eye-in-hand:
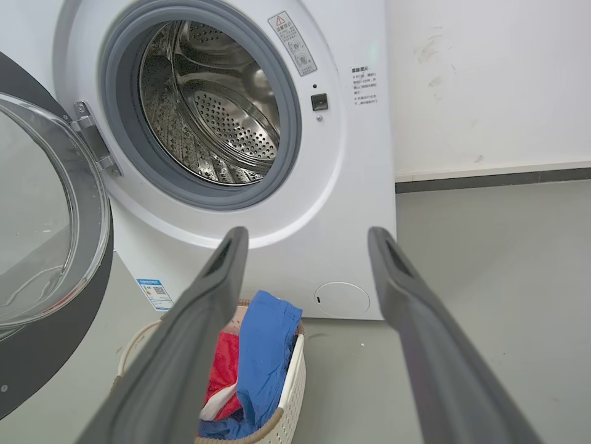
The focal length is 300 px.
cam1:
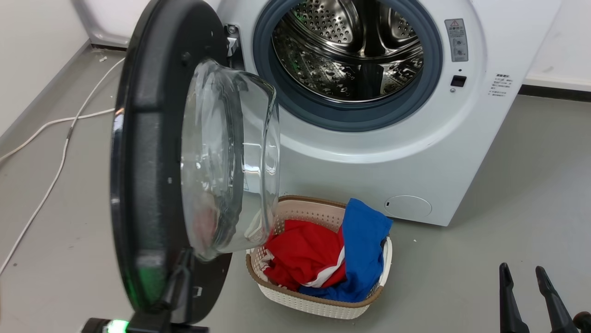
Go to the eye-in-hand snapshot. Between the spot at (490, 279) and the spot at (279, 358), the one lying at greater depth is the spot at (490, 279).
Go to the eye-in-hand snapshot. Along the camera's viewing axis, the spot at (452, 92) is 89 centimeters out.
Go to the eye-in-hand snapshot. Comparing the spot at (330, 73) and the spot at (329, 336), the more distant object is the spot at (329, 336).
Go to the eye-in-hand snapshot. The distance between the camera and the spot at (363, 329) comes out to 67 centimeters.
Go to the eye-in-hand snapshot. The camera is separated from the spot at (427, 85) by 90 centimeters.
